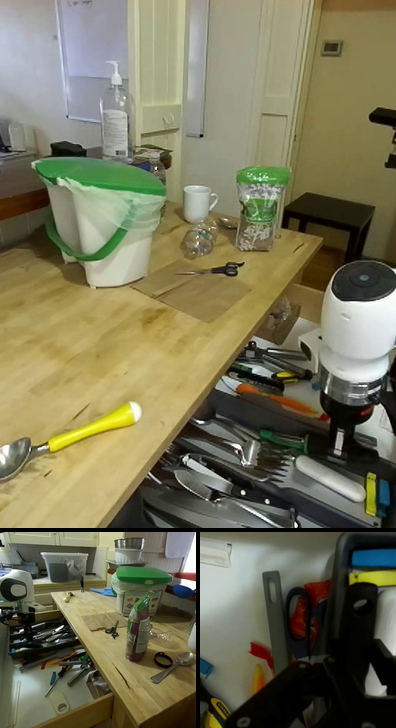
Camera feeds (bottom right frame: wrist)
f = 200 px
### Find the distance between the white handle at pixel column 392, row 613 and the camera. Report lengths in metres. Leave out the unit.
0.177

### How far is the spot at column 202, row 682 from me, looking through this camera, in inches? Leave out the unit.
11.6

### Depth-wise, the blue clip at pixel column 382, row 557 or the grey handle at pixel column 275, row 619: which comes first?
blue clip

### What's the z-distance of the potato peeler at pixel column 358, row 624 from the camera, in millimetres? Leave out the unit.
148

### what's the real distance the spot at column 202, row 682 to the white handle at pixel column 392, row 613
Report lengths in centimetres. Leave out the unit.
26.6

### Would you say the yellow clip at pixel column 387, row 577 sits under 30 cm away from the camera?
Yes

